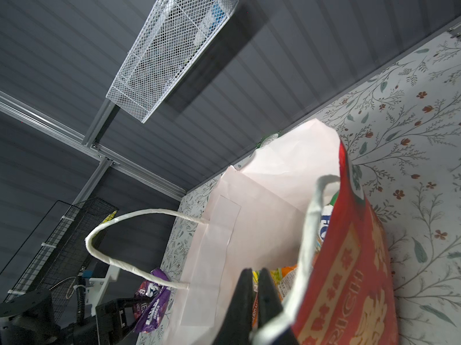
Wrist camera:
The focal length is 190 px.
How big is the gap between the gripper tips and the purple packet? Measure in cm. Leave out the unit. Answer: 43.2
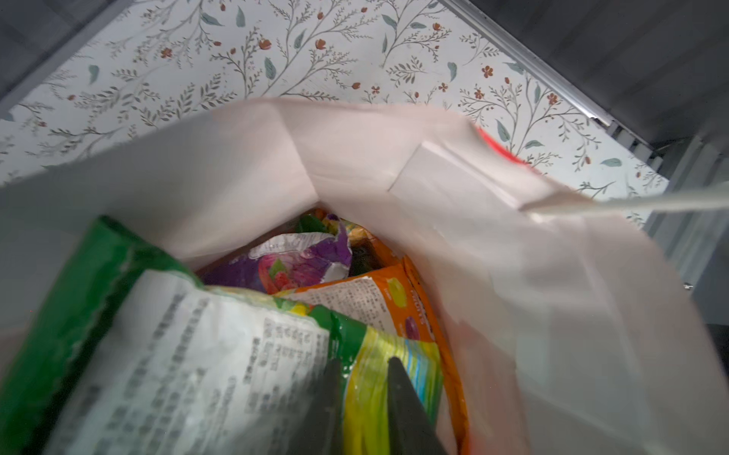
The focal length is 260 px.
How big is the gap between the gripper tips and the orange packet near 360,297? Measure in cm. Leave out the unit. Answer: 3.6
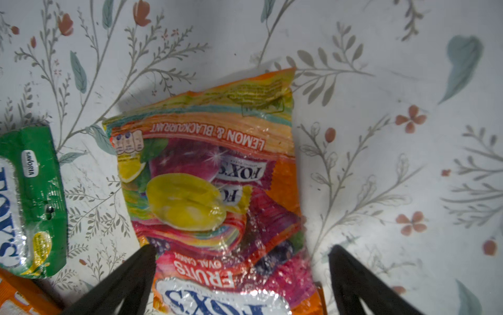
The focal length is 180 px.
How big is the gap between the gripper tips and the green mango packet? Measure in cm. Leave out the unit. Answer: 21.2
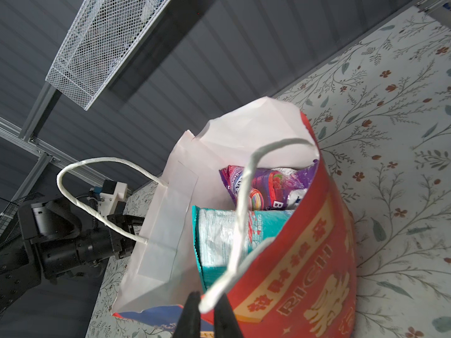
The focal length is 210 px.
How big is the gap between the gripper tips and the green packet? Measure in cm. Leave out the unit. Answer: 12.1
